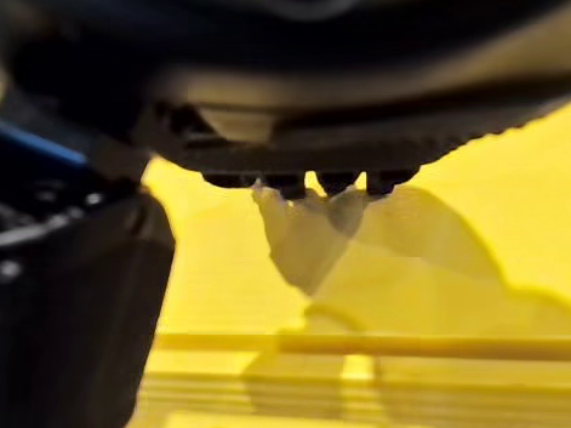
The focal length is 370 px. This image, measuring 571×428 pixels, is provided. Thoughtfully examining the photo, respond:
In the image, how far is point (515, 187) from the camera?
0.15 meters

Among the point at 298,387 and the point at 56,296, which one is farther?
the point at 298,387

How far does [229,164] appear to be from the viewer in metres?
0.07

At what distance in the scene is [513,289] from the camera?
12.1 centimetres

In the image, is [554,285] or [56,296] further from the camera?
[554,285]

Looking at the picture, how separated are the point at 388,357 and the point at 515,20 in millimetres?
94

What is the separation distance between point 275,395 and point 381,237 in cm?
7.2

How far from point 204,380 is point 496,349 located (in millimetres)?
95

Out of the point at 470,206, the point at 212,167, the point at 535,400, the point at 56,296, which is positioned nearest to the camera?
the point at 56,296

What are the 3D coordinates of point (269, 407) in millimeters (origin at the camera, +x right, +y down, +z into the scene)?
(-5, 66, 120)

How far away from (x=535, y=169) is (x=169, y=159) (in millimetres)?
159

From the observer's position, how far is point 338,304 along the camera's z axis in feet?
0.41

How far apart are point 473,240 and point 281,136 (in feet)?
0.34

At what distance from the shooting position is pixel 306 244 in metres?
0.15

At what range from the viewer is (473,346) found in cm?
10.9

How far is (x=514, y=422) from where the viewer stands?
108 mm

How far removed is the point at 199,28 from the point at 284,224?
118 mm

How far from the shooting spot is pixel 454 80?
0.175 ft

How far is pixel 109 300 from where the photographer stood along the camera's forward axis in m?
0.05

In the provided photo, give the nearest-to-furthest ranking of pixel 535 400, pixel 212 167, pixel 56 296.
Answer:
pixel 56 296
pixel 212 167
pixel 535 400

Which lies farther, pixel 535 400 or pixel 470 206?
pixel 470 206

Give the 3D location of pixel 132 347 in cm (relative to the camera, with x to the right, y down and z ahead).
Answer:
(-2.6, 2.3, 6.1)

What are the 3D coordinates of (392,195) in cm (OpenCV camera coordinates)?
(4.6, -0.7, 16.3)
